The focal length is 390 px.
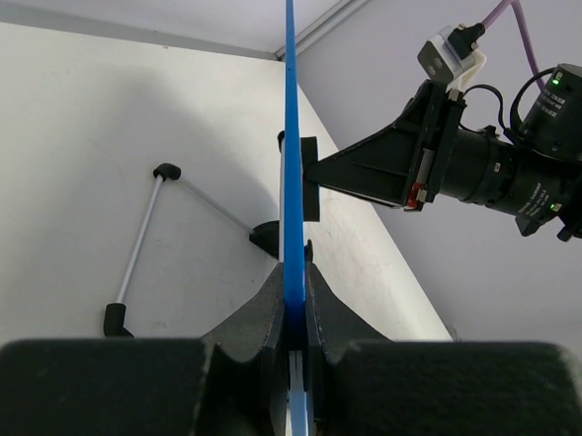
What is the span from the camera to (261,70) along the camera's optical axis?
648 mm

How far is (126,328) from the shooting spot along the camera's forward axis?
0.226m

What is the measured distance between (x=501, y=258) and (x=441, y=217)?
0.159m

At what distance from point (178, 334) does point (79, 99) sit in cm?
18.3

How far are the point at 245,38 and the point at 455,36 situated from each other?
413mm

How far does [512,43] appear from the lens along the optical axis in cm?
69.3

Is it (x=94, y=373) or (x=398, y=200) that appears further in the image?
(x=398, y=200)

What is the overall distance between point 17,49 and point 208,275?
0.657ft

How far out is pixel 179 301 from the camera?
26.9cm

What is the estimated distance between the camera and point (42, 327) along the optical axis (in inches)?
7.48

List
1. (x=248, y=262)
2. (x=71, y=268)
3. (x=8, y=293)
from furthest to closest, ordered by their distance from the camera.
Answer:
(x=248, y=262) → (x=71, y=268) → (x=8, y=293)

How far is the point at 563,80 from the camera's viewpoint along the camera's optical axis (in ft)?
0.886

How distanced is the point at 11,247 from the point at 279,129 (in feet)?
1.421

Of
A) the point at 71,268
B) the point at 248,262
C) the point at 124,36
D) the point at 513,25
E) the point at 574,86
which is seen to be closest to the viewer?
the point at 71,268

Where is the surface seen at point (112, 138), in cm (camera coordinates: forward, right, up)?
(29.2, -13.3, 5.9)

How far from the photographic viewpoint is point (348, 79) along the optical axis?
2.618 feet

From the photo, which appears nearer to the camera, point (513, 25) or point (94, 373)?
point (94, 373)

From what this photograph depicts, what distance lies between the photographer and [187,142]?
1.215 feet

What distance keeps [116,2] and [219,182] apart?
19.5cm

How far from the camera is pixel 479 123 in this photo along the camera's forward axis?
75.2 cm

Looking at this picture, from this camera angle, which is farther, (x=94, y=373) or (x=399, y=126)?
(x=399, y=126)

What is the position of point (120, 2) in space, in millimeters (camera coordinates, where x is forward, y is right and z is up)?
(375, -163, 206)

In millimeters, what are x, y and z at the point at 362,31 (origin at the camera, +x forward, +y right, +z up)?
(761, 140, 367)
